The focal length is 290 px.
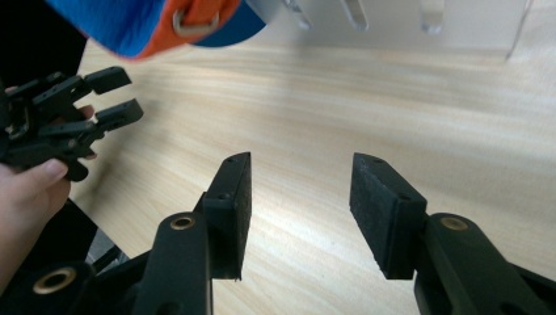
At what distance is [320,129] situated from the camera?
20.8 centimetres

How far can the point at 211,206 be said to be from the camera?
0.071m

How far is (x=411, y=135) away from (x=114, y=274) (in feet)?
0.534

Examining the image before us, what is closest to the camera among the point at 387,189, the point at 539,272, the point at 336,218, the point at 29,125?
the point at 387,189

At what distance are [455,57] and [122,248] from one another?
0.356 m

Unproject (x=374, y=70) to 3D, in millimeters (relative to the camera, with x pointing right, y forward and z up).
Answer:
(65, 190, 58)

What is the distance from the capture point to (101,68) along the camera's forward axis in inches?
16.90

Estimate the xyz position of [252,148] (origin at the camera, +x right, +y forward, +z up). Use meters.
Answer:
(-0.021, 0.242, 0.007)

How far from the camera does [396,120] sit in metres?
0.177

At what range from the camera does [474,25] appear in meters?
0.136

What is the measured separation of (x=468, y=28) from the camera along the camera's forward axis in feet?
0.455

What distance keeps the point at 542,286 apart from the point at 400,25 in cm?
13.9

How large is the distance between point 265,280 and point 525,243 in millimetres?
155

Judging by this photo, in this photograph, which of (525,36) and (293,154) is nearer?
(525,36)

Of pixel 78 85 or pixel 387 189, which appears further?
pixel 78 85

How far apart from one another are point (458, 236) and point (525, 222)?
106 millimetres

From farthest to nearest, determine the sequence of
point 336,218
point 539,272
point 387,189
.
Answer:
point 336,218, point 539,272, point 387,189

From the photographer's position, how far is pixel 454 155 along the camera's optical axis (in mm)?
155

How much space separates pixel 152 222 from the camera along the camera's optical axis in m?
0.298

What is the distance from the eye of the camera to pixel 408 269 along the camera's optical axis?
0.249ft

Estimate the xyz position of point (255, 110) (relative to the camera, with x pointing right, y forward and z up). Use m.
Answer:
(-0.019, 0.247, 0.040)

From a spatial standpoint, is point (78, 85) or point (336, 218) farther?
point (78, 85)

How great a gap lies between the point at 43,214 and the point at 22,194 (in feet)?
0.146
